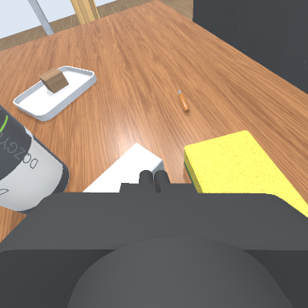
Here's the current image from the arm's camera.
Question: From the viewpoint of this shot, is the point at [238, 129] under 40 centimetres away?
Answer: Yes

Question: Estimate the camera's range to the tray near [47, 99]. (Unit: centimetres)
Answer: About 31.8 centimetres

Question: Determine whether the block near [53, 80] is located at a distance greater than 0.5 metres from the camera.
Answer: No

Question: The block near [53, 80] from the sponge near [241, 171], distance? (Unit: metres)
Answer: About 0.360 metres

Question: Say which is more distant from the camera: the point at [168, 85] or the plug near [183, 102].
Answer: The point at [168, 85]

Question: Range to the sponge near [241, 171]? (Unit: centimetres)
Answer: About 14.7 centimetres

